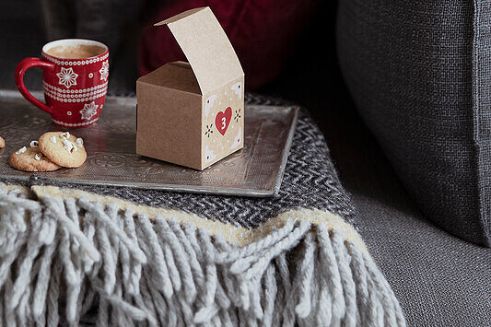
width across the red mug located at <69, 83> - 0.1 meters
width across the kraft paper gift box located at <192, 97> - 0.1 meters
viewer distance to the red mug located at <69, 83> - 1.4 meters
